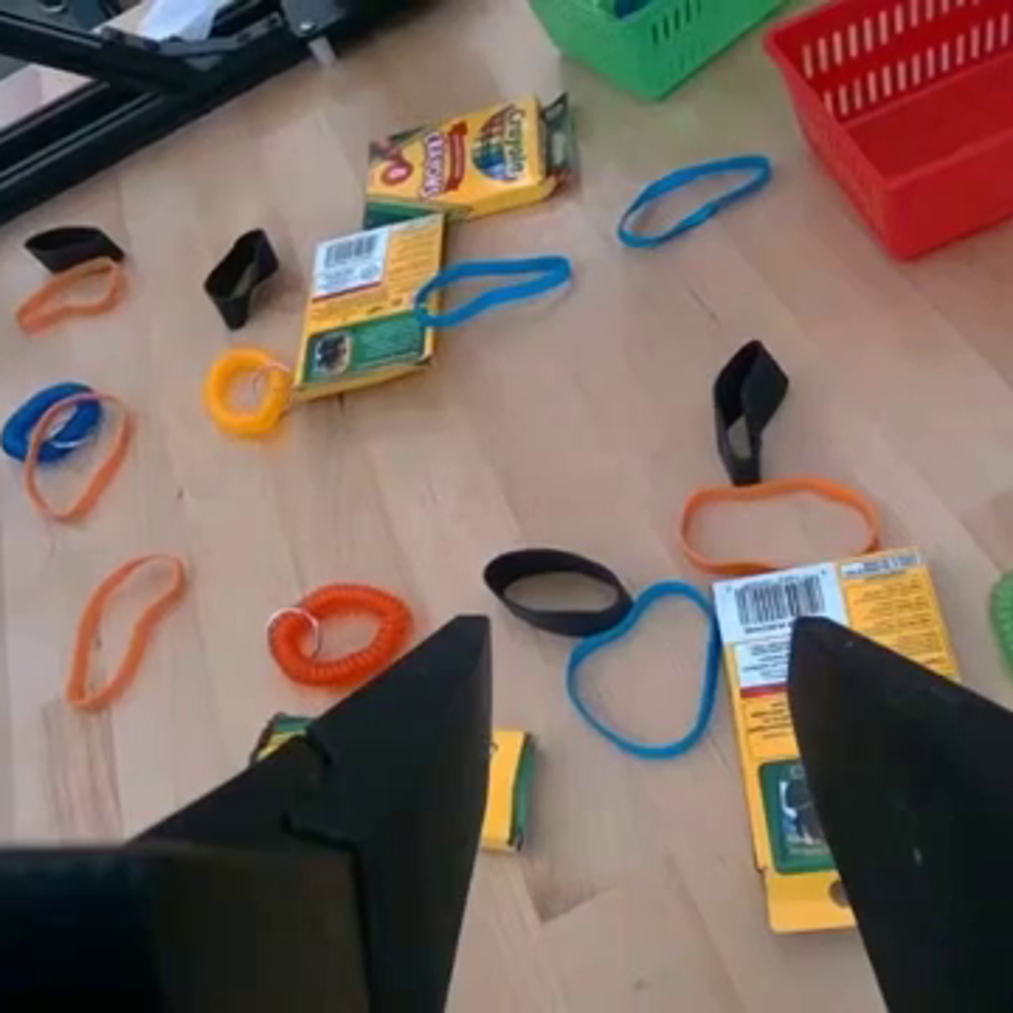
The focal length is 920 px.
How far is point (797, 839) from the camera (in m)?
0.27
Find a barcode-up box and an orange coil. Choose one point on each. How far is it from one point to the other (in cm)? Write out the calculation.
Barcode-up box: pixel (868, 592), depth ≈ 30.2 cm
Orange coil: pixel (341, 600), depth ≈ 36.8 cm
Difference across the image ≈ 19.0 cm
Depth difference = 36.8 − 30.2 = 6.6 cm
Total distance = √(difference across the image² + depth difference²) = √(19.0² + 6.6²) = 20.1 cm
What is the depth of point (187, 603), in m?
0.40
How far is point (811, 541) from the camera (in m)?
0.33
